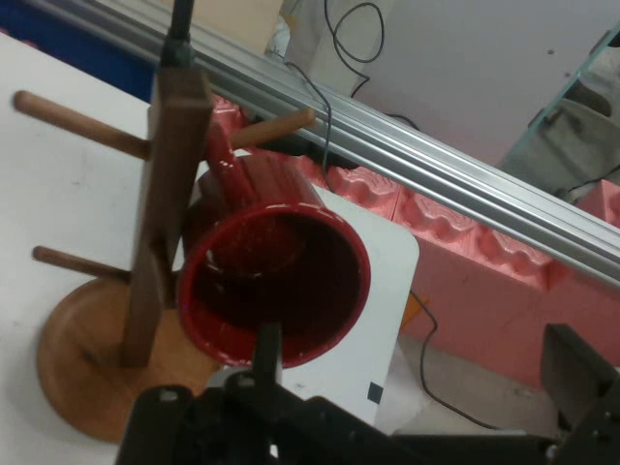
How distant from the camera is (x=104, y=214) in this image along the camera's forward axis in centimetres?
56.8

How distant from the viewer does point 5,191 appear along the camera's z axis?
54.9cm

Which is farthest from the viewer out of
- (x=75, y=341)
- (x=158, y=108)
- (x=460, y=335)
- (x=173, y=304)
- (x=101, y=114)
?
(x=460, y=335)

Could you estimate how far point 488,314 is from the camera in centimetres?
113.9

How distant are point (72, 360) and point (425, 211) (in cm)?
67.6

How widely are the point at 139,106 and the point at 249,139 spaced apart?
1.361 ft

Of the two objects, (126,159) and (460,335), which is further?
(460,335)

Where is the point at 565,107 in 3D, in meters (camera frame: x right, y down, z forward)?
(0.888, -0.436, 2.062)

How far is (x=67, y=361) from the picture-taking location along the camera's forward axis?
0.468m

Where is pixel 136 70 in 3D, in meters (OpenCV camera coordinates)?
(-0.270, -0.251, 0.914)

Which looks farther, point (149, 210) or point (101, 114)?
point (101, 114)

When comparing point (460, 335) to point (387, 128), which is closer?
point (387, 128)

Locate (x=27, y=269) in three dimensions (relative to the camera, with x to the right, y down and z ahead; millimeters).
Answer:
(-245, 33, 511)

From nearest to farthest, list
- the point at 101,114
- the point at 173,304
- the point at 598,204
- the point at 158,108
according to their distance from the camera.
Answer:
1. the point at 158,108
2. the point at 173,304
3. the point at 101,114
4. the point at 598,204

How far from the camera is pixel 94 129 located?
10.06 inches

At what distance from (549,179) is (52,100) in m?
1.532

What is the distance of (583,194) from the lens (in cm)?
164.8

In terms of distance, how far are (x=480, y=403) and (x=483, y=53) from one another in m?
0.753

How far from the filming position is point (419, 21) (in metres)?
0.882

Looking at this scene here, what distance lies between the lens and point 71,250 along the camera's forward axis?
1.758 ft

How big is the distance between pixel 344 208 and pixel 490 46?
40.8 cm

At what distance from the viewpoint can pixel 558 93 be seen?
0.917 m

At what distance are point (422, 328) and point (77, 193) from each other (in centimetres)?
86.8
